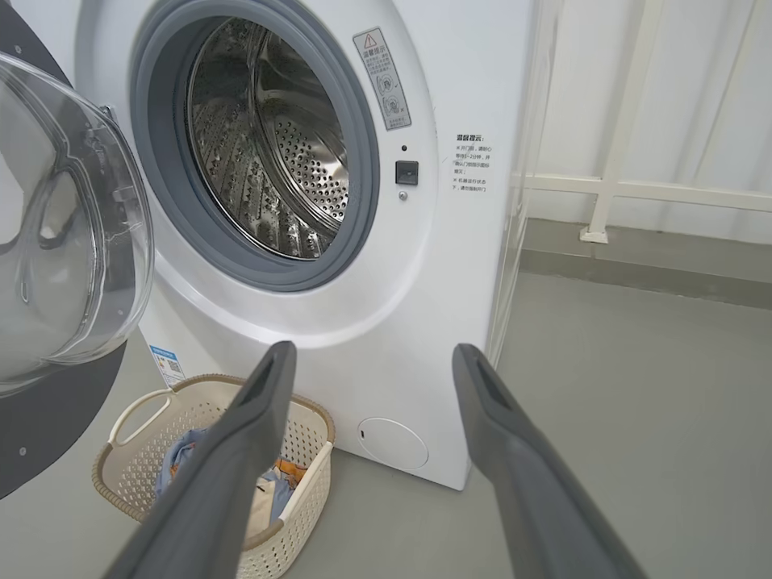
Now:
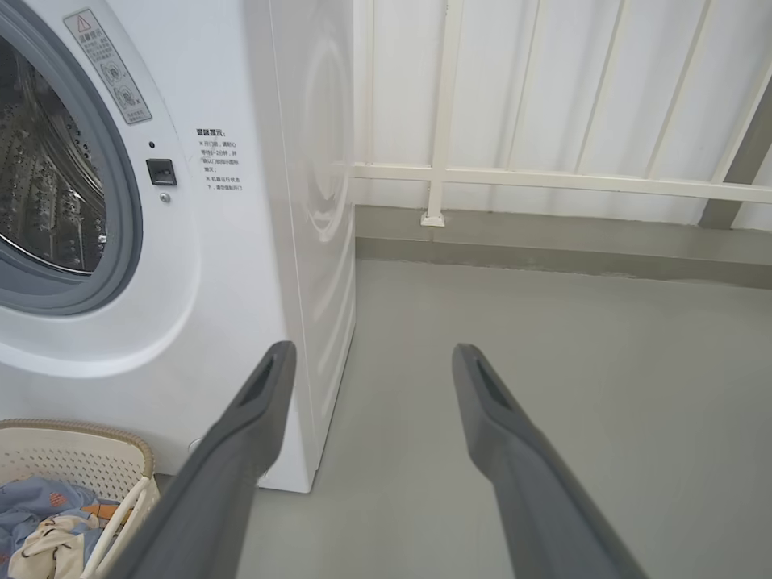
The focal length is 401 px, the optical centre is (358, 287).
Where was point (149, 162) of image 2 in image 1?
[397, 163]
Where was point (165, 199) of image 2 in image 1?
[403, 197]
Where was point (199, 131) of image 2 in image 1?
[459, 137]
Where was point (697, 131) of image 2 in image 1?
out of view
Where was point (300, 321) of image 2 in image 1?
[492, 325]
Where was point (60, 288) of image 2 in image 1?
[282, 267]
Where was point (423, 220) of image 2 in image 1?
[583, 235]
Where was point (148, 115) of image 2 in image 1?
[408, 122]
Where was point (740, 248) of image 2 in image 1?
out of view
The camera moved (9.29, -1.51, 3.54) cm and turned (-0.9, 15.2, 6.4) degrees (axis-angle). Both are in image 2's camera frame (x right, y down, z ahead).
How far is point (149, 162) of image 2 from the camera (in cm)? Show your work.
Match in image 1: (397, 163)
Lens distortion: small
With the camera's turn undone = (397, 163) rotated by (0.9, -15.2, -6.4) degrees = (275, 157)
Parallax in x = 275 - 149 = 126 px
Pixels from centre = 275 - 358 = -83 px
Depth = (focal length * move right - pixels from centre * move ahead) / parallax = (401 * 9.29 - (-83) * 3.54) / 126 = (3725.29 - (-293.82)) / 126 = 4019.11 / 126 = 31.9 cm
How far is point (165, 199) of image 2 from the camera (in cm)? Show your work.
Match in image 1: (403, 197)
Lens distortion: small
With the camera's turn undone = (403, 197) rotated by (0.9, -15.2, -6.4) degrees = (285, 191)
Parallax in x = 285 - 165 = 120 px
Pixels from centre = 285 - 358 = -73 px
Depth = (focal length * move right - pixels from centre * move ahead) / parallax = (401 * 9.29 - (-73) * 3.54) / 120 = (3725.29 - (-258.42)) / 120 = 3983.71 / 120 = 33.2 cm
